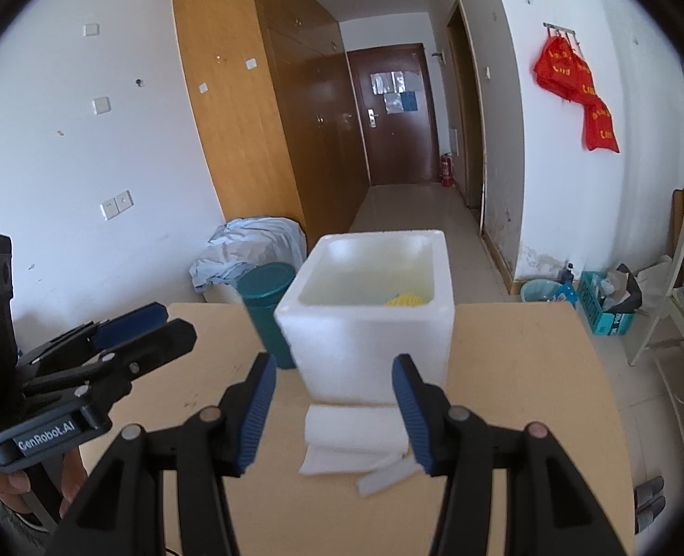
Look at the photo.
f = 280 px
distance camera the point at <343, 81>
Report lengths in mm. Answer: 2730
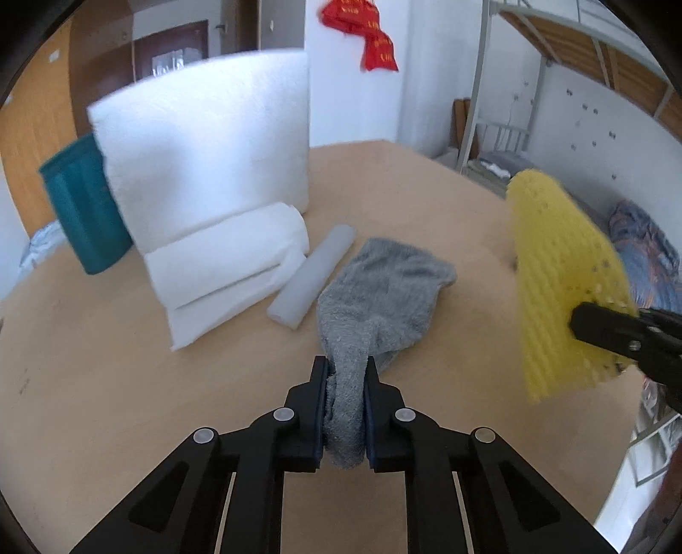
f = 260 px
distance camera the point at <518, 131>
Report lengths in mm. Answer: 1300
